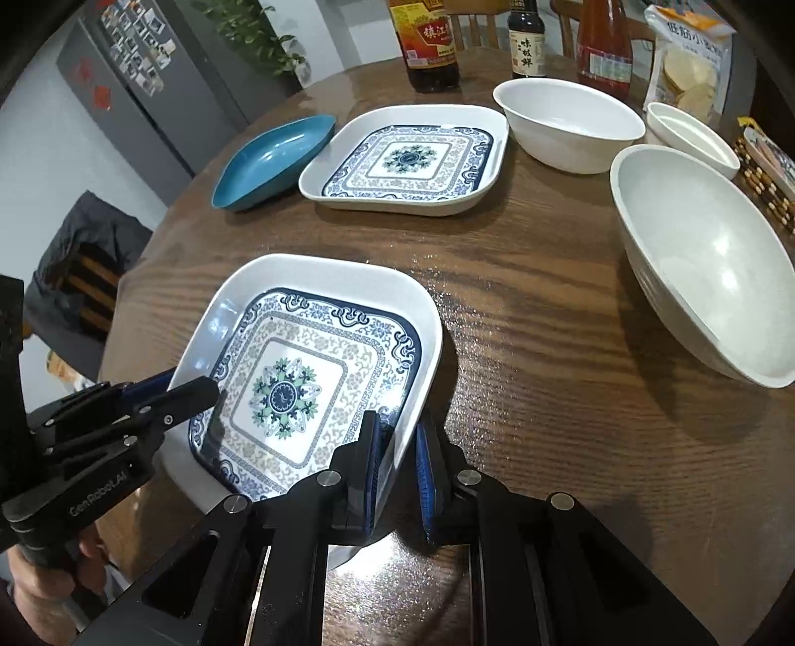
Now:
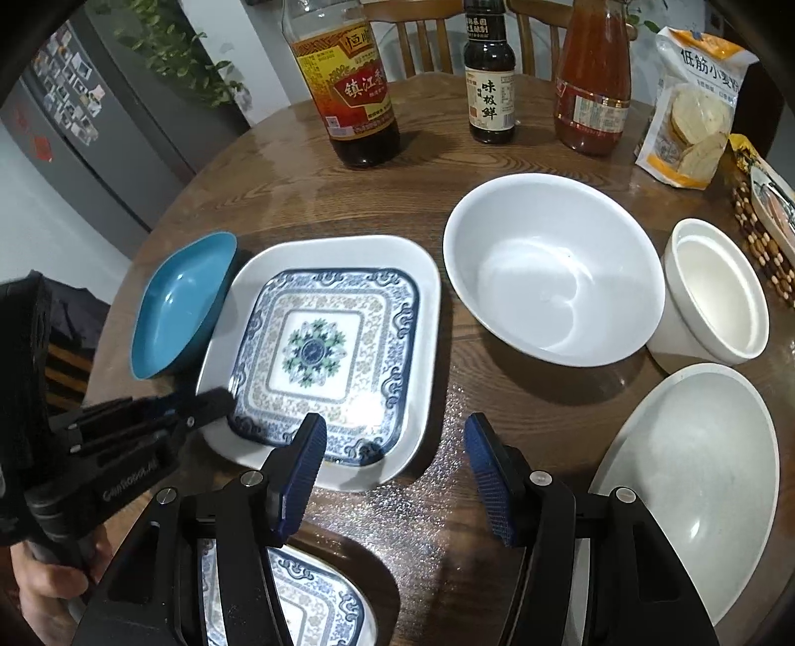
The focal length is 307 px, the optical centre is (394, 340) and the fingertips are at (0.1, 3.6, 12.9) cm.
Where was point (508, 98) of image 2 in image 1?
[540, 53]
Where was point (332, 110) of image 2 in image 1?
[413, 45]
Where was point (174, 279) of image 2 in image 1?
[267, 148]
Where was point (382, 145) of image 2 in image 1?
[446, 81]
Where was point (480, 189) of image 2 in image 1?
[518, 81]
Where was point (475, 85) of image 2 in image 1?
[516, 42]
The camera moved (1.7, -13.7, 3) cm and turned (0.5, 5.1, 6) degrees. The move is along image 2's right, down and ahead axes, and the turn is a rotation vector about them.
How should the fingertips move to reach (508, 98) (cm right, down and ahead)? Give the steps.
Same point in image 1: (540, 53)
Lens distortion: too large to triangulate
Depth by eye ≈ 18.8 cm
Right of the camera ≈ 9.7 cm
Down from the camera ≈ -20.7 cm
Offset = (right, down, depth) − fingertips = (9.7, -20.7, 18.8) − (0.1, 3.6, 12.9) = (9.6, -24.3, 5.9) cm
Would the fingertips close on that exact spot? no
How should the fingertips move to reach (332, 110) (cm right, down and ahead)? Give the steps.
Same point in image 1: (413, 45)
Lens distortion: too large to triangulate
Depth by eye ≈ 19.1 cm
Right of the camera ≈ -5.0 cm
Down from the camera ≈ -18.4 cm
Offset = (right, down, depth) − fingertips = (-5.0, -18.4, 19.1) − (0.1, 3.6, 12.9) = (-5.1, -22.0, 6.2) cm
Would the fingertips close on that exact spot? no
